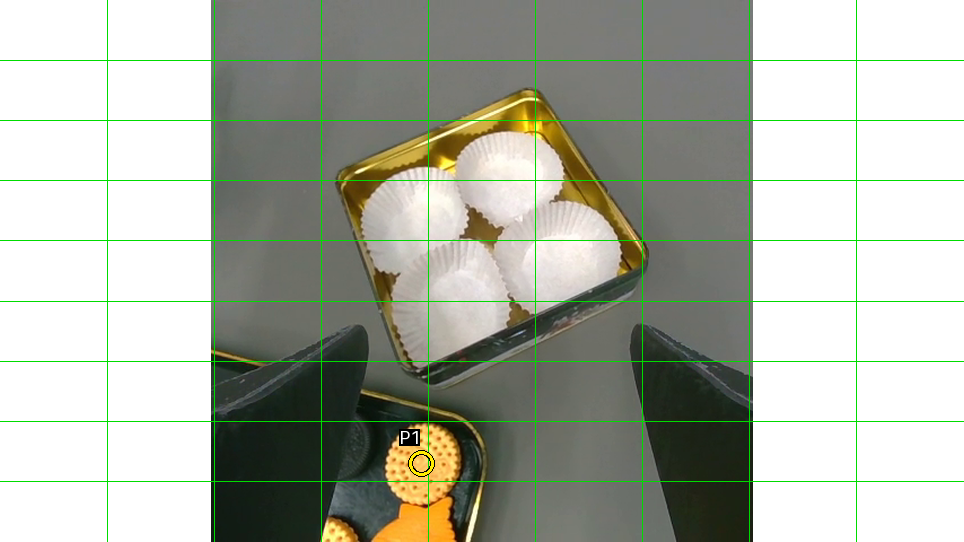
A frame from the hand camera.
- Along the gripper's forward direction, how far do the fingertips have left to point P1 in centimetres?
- Moving straight along its axis, the tool tip reaches the level of point P1 after 0.7 centimetres.
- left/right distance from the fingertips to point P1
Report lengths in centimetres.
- The side offset from the fingertips to point P1 works out to 5.2 centimetres to the left.
